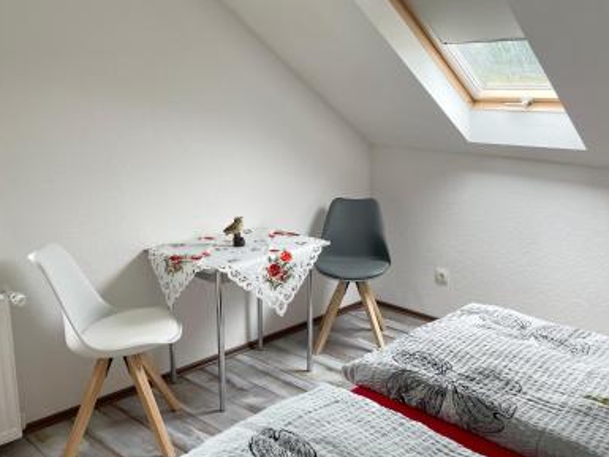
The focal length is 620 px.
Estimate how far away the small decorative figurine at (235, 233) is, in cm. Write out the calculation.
Edges: (236, 216), (236, 247)
Real span ~ 14.8 cm
Apparent span = 247 - 216 = 31 px
Distance = focal length * real span / apparent span = 620 * 14.8 / 31 = 296.0 cm
